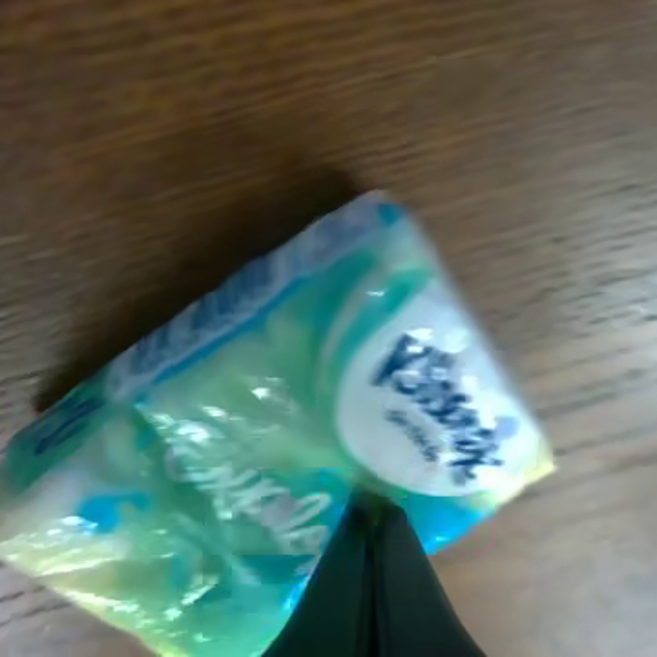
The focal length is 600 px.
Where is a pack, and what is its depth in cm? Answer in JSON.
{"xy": [267, 429], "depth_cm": 8.0}
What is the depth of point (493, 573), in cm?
14.2
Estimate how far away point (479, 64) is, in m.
0.092
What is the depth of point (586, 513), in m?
0.140
